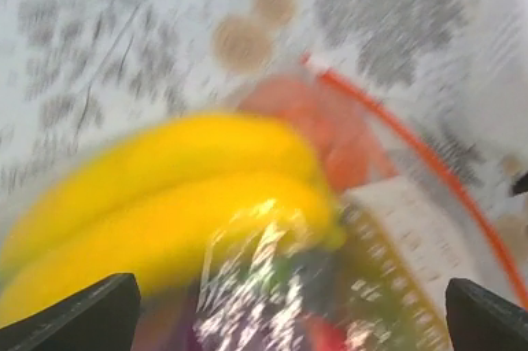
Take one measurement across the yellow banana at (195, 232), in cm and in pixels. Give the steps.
True span ≈ 13.2 cm
Opposite edges: (12, 280), (328, 198)
Apparent span = √((328 - 12)² + (280 - 198)²) = 326 px
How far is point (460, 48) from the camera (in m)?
0.413
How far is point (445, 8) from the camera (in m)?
0.414
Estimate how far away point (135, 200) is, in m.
0.207
